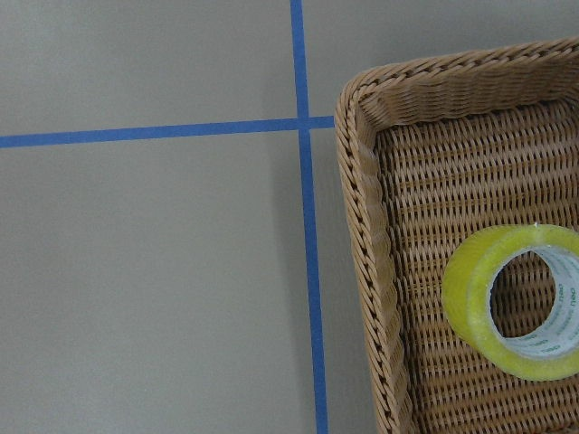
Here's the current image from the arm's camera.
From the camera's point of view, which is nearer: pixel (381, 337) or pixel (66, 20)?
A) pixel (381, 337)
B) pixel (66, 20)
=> A
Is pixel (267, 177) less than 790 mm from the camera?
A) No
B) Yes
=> B
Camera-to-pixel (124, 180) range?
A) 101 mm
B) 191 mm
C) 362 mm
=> C
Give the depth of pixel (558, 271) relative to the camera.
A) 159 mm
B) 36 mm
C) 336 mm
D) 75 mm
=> C
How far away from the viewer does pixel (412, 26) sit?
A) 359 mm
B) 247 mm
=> A
